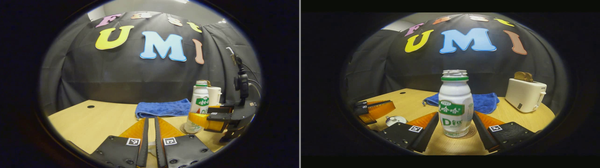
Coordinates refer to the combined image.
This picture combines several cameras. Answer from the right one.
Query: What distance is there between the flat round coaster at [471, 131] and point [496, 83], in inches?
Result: ~13.9 in.
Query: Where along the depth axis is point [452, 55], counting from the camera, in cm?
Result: ~39.1 cm.
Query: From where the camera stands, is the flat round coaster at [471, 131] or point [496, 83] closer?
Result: The flat round coaster at [471, 131].
